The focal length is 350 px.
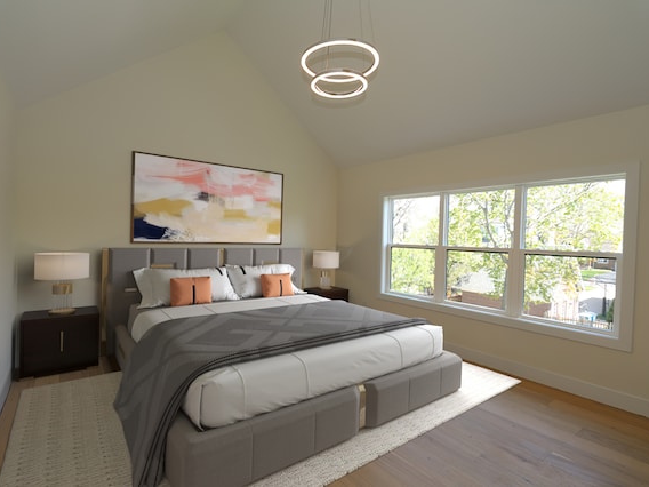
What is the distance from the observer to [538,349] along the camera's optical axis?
3427 mm

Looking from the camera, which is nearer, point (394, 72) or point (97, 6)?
point (97, 6)

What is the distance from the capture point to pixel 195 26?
372cm

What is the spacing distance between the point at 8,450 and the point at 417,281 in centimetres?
415

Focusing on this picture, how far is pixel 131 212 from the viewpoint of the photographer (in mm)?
3763

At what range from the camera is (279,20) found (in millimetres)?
3782

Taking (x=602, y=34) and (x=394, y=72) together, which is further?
(x=394, y=72)

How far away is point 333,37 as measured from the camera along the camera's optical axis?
367 centimetres

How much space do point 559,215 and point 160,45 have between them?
439cm

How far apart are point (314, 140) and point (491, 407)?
13.4 feet

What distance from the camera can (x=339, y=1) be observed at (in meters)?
3.24

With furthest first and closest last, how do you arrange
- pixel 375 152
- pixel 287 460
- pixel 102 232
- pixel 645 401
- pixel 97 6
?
pixel 375 152 > pixel 102 232 > pixel 645 401 > pixel 97 6 > pixel 287 460

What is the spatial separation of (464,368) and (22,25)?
4520mm

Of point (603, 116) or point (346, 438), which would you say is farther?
point (603, 116)

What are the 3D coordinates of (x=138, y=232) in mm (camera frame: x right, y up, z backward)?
(-2045, 120, -3792)

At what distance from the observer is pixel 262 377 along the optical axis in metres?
1.93

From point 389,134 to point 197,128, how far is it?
93.5 inches

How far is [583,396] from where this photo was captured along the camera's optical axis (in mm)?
3133

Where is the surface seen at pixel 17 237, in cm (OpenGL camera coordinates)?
(-287, 6, -319)

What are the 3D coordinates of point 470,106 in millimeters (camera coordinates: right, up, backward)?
(1479, 1390, -3589)

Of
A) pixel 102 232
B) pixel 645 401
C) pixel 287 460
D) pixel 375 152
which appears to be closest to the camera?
pixel 287 460

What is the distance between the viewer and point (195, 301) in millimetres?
3457

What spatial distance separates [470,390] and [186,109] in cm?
422
